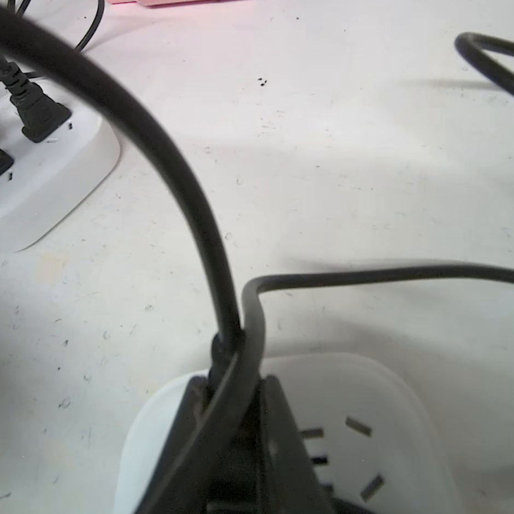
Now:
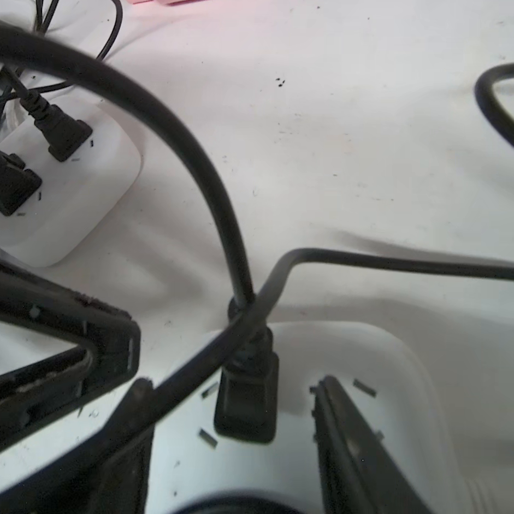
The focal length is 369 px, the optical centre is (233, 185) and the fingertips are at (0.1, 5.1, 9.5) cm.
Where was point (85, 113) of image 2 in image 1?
[62, 98]
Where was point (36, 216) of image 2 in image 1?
[5, 196]
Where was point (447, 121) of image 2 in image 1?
[419, 120]
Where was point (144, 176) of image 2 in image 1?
[123, 165]
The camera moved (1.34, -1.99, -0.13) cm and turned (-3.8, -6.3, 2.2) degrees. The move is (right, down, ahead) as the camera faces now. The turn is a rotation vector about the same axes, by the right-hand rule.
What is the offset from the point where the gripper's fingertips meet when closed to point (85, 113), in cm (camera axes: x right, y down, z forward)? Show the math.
In image 1: (62, 98)
Lens distortion: small
Without the rotation = (62, 98) rotated by (3.8, 6.3, -2.2) degrees = (103, 82)
Disparity in y = 82 − 113 = -31 px
Pixels from centre = 82 − 185 = -103 px
Depth = (focal length × move down − pixels from centre × move ahead) ÷ disparity = (369 × (-1.99) − (-103) × (-0.13)) ÷ (-31) = (-734.31 − 13.39) ÷ (-31) = -747.7 ÷ (-31) = 24.1 cm
Right of the camera ≈ -9.7 cm
Down from the camera ≈ -4.4 cm
From the fingertips = (right, down, depth) − fingertips = (-9.7, -4.4, 24.1) − (0.1, 5.1, 9.5) = (-9.8, -9.5, 14.6) cm
Between the fingers? no
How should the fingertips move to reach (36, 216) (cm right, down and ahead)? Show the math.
In image 1: (5, 196)
Lens distortion: small
Without the rotation = (5, 196) rotated by (3.8, 6.3, -2.2) degrees = (58, 179)
Disparity in y = 179 − 216 = -37 px
Pixels from centre = 179 − 185 = -6 px
Depth = (focal length × move down − pixels from centre × move ahead) ÷ disparity = (369 × (-1.99) − (-6) × (-0.13)) ÷ (-37) = (-734.31 − 0.78) ÷ (-37) = -735.09 ÷ (-37) = 19.9 cm
Right of the camera ≈ -10.7 cm
Down from the camera ≈ 1.5 cm
From the fingertips = (right, down, depth) − fingertips = (-10.7, 1.5, 19.9) − (0.1, 5.1, 9.5) = (-10.8, -3.6, 10.4) cm
Between the fingers? no
